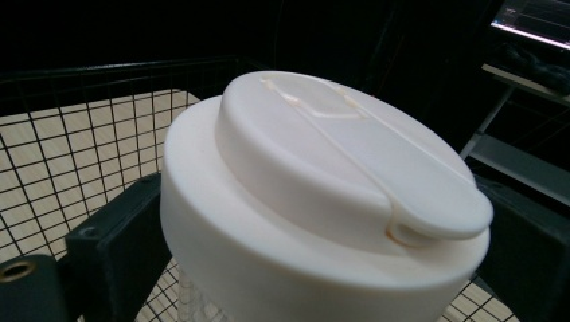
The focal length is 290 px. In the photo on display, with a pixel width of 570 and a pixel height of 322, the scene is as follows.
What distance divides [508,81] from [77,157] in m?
1.34

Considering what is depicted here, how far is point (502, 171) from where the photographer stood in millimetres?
1532

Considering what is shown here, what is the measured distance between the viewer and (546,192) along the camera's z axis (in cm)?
143.3

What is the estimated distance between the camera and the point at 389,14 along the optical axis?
126.3cm

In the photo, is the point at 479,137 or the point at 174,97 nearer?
the point at 174,97

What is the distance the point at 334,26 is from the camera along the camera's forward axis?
4.458 feet

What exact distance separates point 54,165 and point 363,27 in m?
1.30

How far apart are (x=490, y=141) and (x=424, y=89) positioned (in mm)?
524

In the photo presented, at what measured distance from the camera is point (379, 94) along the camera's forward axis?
153.9 centimetres

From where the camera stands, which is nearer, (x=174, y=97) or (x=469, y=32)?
(x=174, y=97)

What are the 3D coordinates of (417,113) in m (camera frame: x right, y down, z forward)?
(0.647, -0.236, 1.408)

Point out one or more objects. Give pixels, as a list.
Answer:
- creamy white lid (336, 161)

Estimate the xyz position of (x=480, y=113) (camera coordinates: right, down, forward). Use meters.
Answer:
(1.001, -0.248, 1.474)

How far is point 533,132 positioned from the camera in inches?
56.36

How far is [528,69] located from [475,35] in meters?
0.28

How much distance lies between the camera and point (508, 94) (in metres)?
1.37

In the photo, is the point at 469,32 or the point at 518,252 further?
the point at 469,32

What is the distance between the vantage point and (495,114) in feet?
4.77
